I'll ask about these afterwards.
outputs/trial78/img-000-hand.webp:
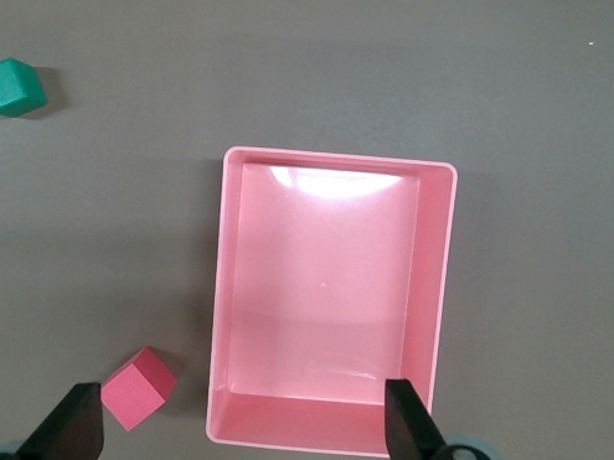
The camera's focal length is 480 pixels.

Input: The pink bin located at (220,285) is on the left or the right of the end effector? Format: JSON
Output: {"answer": "left"}
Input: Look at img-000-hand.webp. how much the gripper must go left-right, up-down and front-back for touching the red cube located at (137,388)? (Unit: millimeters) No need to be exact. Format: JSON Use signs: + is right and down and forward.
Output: {"right_mm": -147, "down_mm": 189, "forward_mm": 376}
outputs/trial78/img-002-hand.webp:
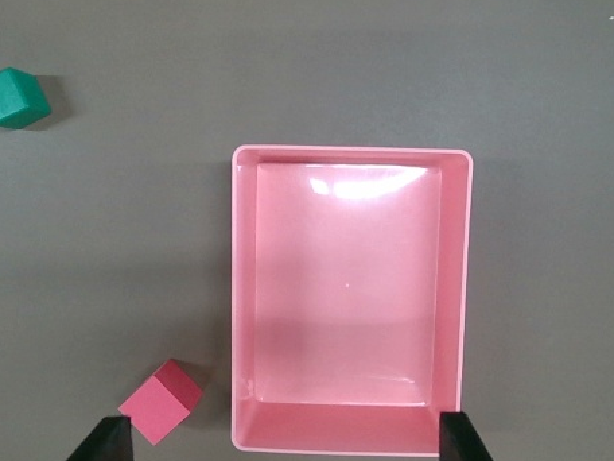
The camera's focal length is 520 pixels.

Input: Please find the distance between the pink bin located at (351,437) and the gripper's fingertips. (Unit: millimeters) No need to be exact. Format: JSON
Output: {"answer_mm": 445}
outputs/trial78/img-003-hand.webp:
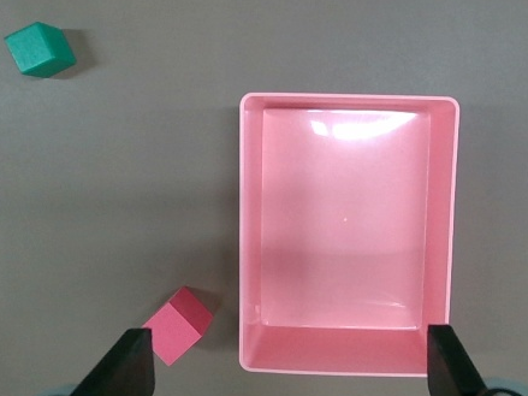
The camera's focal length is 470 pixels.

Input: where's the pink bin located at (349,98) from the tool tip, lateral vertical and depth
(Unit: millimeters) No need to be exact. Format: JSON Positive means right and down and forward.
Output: {"right_mm": 45, "down_mm": -91, "forward_mm": 358}
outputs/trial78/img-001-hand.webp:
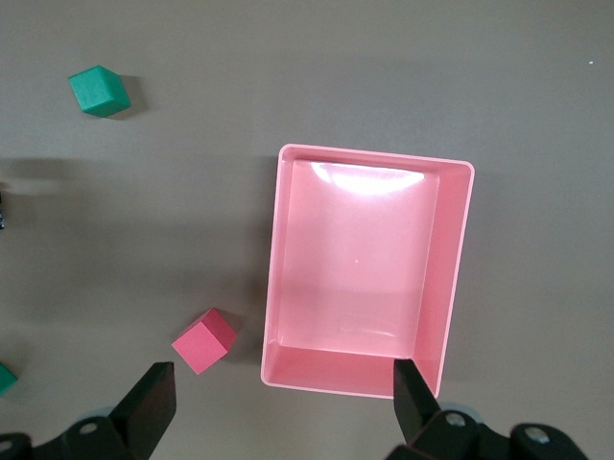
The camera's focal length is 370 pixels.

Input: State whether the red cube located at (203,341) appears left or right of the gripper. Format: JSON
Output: {"answer": "left"}
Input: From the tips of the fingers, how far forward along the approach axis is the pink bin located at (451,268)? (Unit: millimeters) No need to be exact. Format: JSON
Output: {"answer_mm": 318}
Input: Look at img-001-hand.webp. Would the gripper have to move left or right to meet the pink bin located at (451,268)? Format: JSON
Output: {"answer": "right"}
